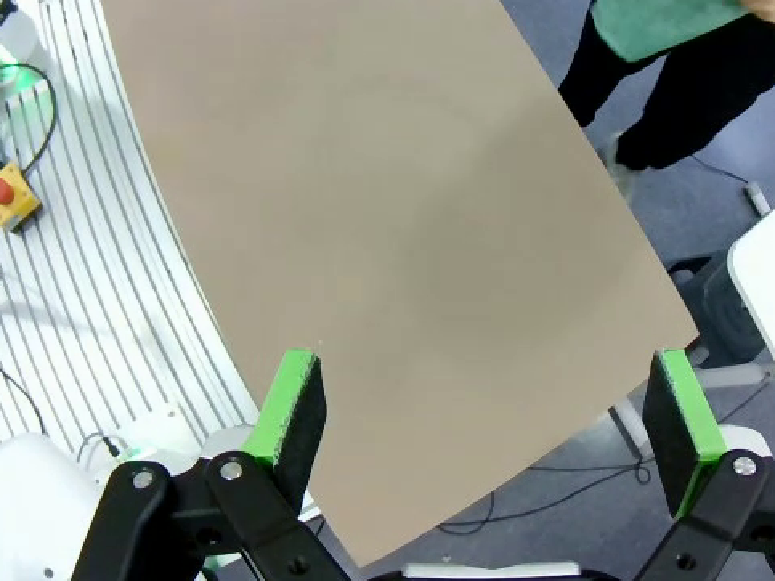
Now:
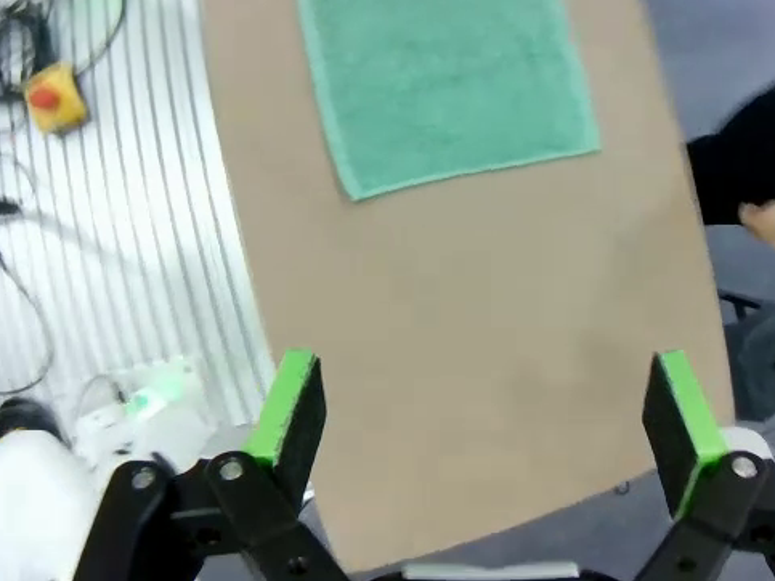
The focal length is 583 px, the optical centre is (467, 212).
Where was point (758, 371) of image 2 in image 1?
[725, 314]
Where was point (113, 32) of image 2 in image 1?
[49, 131]
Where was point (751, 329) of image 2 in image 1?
[708, 277]
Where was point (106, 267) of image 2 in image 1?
[81, 340]
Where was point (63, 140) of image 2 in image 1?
[22, 234]
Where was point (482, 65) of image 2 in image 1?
[369, 75]
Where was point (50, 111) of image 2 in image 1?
[6, 205]
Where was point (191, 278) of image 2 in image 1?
[159, 330]
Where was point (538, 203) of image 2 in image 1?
[448, 178]
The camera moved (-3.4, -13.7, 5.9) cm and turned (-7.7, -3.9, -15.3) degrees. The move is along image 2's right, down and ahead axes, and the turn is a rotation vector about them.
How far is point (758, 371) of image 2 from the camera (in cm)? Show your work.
Match in image 1: (725, 314)
Lens distortion: too large to triangulate
Depth ≈ 135.5 cm
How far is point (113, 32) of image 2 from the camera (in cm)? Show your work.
Match in image 1: (49, 131)
Lens distortion: too large to triangulate
Depth ≈ 71.9 cm
